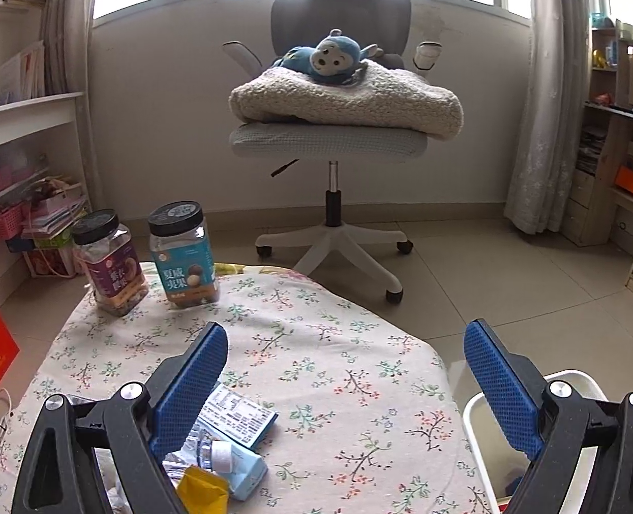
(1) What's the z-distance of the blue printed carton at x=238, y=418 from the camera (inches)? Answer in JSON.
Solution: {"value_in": 12.0}
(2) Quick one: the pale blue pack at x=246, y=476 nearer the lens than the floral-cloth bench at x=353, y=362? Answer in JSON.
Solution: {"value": true}
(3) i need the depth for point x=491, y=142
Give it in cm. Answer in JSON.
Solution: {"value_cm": 127.1}
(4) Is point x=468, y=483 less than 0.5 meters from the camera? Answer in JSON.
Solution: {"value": true}
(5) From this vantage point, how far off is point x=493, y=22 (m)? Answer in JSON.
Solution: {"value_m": 0.978}
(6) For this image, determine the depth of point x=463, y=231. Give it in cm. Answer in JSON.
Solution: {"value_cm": 131.5}
